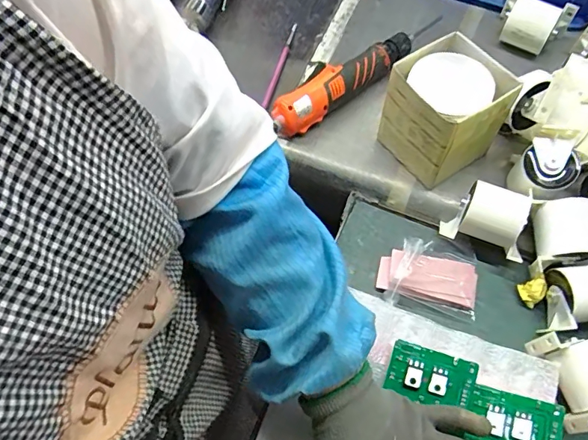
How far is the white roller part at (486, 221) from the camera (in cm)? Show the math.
Opposite edges: (438, 230), (522, 260)
Physical size parallel to the image plane: about 10.1 cm
Apparent size = sqrt((522 - 438)^2 + (260 - 230)^2) = 89 px
Focal length: about 450 px
Depth = focal length * physical size / apparent size = 450 * 10.1 / 89 = 51.1 cm
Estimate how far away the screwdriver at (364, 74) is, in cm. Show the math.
Opposite edges: (275, 130), (441, 17)
Physical size parallel to the image plane: about 26.1 cm
Apparent size = sqrt((441 - 275)^2 + (130 - 17)^2) = 201 px
Depth = focal length * physical size / apparent size = 450 * 26.1 / 201 = 58.4 cm
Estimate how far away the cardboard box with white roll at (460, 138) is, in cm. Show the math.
Opposite edges: (486, 53), (399, 163)
Physical size parallel to the image plane: about 16.4 cm
Apparent size = sqrt((486 - 399)^2 + (163 - 53)^2) = 140 px
Depth = focal length * physical size / apparent size = 450 * 16.4 / 140 = 52.7 cm
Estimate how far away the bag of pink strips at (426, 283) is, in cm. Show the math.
Opposite edges: (378, 266), (477, 284)
Physical size parallel to the image plane: about 11.0 cm
Apparent size = sqrt((477 - 378)^2 + (284 - 266)^2) = 101 px
Depth = focal length * physical size / apparent size = 450 * 11.0 / 101 = 49.0 cm
